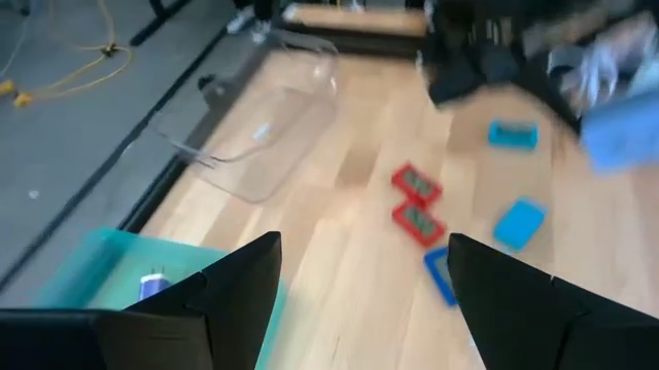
- left shift needed to align gripper with the blue block at (520,222)? Yes or no?
- no
- The blue block at (520,222) — how far ahead of the fingertips along the approach axis?
- 26.5 centimetres
